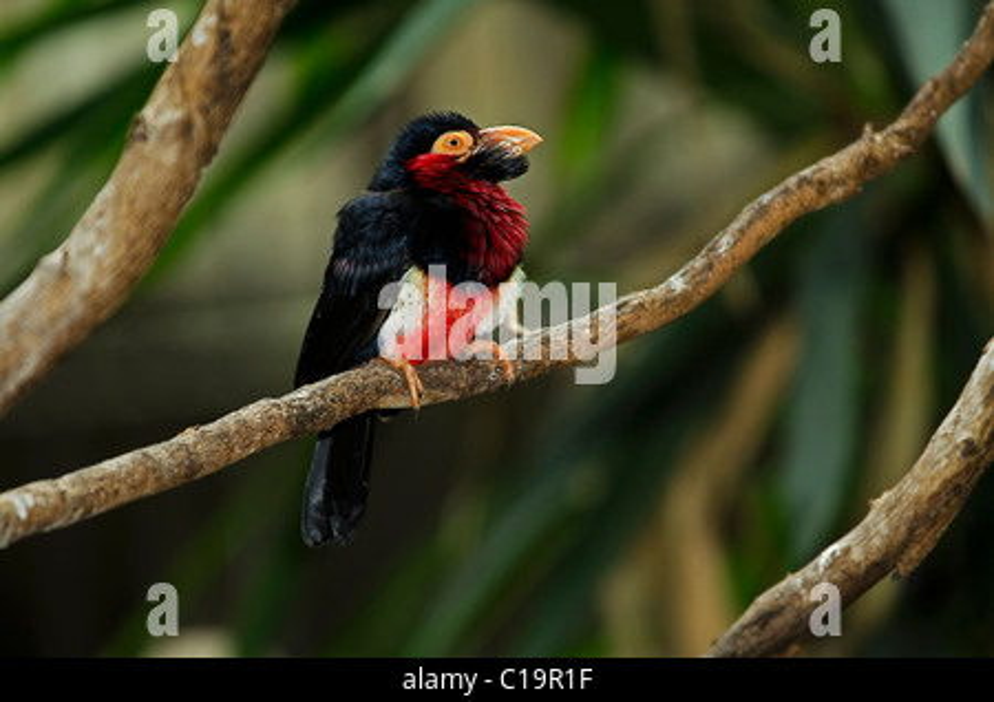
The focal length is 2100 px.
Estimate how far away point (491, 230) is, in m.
1.099
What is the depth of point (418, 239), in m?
1.115
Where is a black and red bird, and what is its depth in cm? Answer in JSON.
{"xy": [418, 277], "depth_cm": 112.1}
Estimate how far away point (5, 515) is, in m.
0.831
